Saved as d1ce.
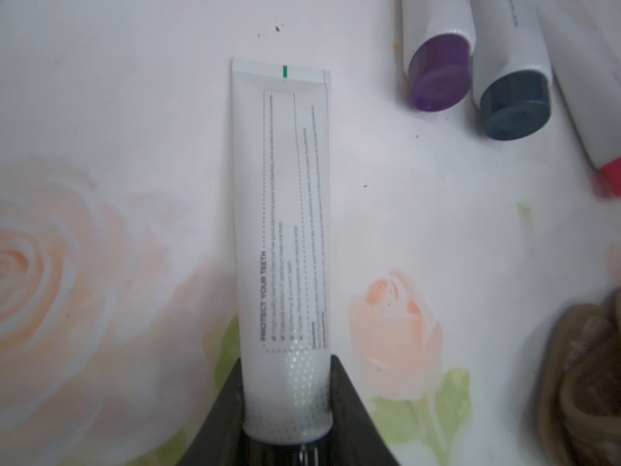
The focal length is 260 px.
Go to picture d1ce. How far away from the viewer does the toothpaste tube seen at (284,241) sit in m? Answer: About 0.094 metres.
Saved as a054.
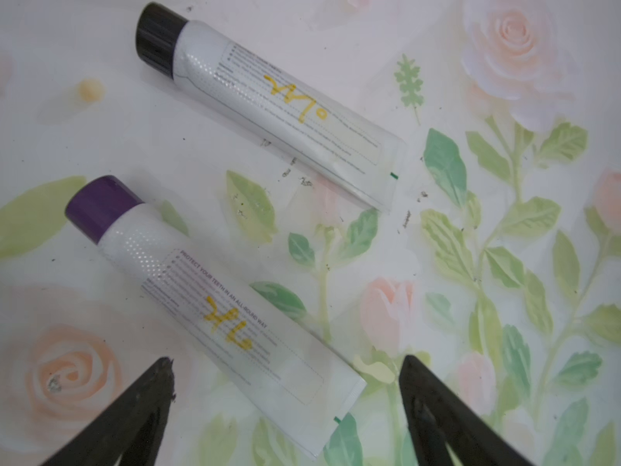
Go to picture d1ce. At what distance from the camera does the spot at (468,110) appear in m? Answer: About 0.154 metres.
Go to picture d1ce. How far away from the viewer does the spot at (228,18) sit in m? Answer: About 0.122 metres.
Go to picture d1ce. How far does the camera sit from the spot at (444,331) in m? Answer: About 0.123 metres.
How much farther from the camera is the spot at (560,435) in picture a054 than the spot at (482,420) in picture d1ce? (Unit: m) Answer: 0.071 metres.
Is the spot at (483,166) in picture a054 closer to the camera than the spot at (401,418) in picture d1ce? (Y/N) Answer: N.
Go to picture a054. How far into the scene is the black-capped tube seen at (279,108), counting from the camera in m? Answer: About 0.138 metres.
